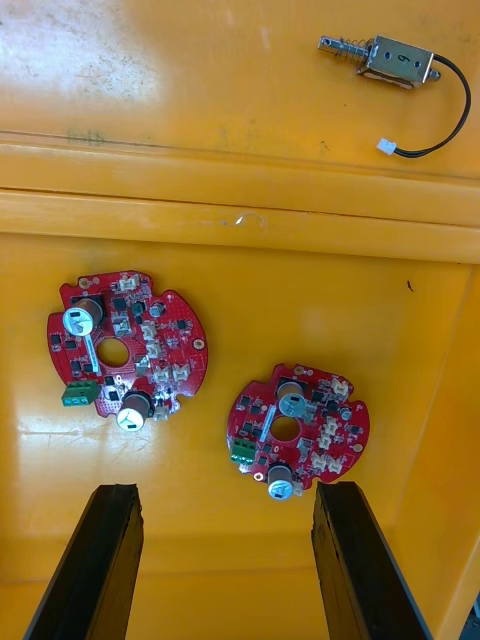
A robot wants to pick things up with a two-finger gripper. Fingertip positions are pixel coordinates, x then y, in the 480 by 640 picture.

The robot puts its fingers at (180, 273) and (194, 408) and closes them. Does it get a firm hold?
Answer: Yes

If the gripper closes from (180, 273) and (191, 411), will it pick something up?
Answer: Yes

